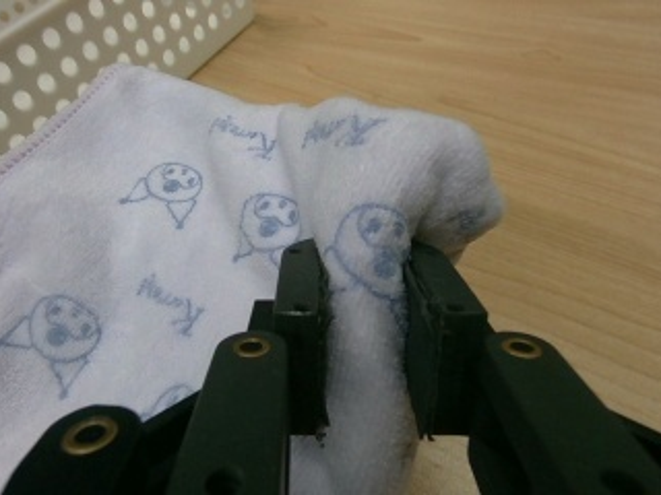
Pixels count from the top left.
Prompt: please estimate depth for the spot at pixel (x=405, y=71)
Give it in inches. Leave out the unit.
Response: 10.7

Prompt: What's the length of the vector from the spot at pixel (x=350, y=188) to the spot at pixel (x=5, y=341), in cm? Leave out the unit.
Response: 9.1

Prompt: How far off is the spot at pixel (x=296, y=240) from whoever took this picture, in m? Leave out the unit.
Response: 0.112

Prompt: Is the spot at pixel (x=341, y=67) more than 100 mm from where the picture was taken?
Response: Yes

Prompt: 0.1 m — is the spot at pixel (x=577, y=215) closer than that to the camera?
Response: No

